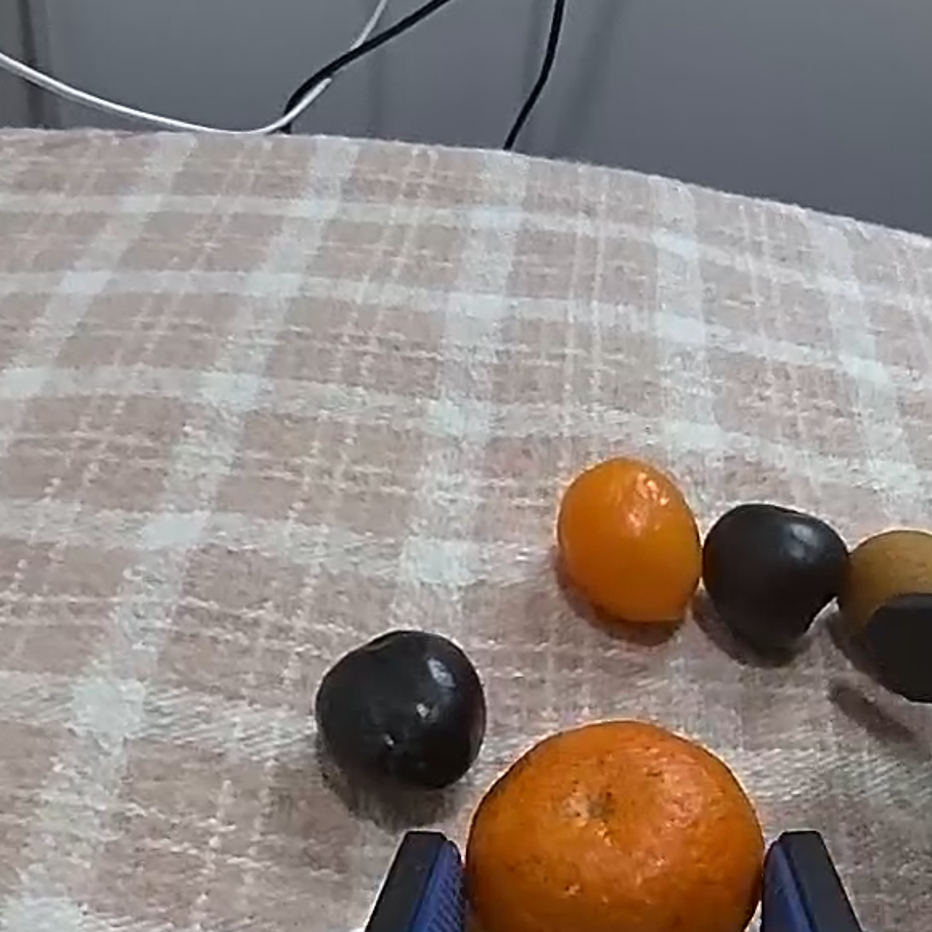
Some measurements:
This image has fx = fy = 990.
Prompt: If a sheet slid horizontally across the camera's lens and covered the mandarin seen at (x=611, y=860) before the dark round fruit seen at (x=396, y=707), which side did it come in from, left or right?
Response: right

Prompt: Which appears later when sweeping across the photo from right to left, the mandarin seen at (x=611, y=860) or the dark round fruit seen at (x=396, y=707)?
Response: the dark round fruit

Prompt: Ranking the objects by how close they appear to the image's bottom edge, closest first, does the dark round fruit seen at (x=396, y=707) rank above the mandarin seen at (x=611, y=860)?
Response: no

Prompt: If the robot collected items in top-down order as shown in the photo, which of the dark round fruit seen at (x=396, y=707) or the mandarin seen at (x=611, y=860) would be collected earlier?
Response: the dark round fruit

